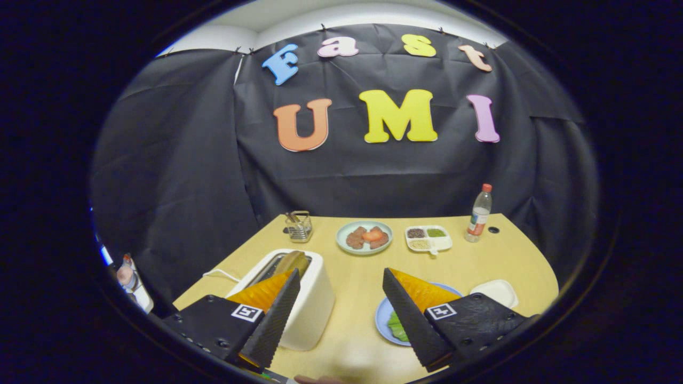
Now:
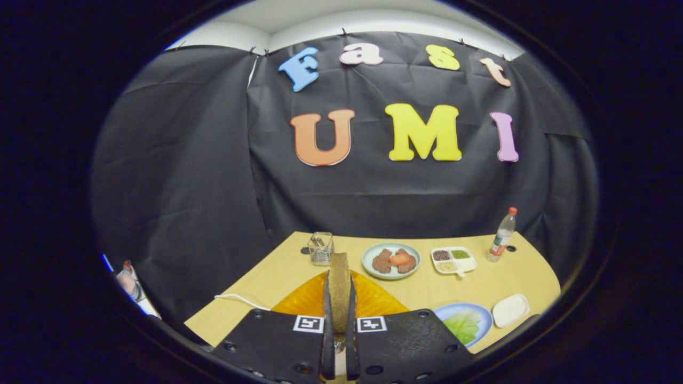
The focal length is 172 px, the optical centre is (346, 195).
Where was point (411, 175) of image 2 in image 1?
[387, 156]
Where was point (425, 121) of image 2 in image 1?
[398, 105]
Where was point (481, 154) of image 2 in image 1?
[458, 135]
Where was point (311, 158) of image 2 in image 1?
[292, 145]
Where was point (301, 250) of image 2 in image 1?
[283, 230]
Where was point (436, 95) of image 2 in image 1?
[410, 81]
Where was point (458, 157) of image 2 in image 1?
[433, 137]
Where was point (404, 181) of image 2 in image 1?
[379, 163]
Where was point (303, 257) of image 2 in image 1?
[284, 236]
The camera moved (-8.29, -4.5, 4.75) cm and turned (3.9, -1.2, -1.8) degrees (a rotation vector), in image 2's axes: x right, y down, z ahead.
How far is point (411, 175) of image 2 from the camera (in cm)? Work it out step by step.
Same point in image 1: (387, 156)
Lens distortion: too large to triangulate
Depth ≈ 74.2 cm
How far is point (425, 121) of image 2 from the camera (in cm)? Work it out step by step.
Same point in image 1: (398, 105)
Lens distortion: too large to triangulate
Depth ≈ 66.4 cm
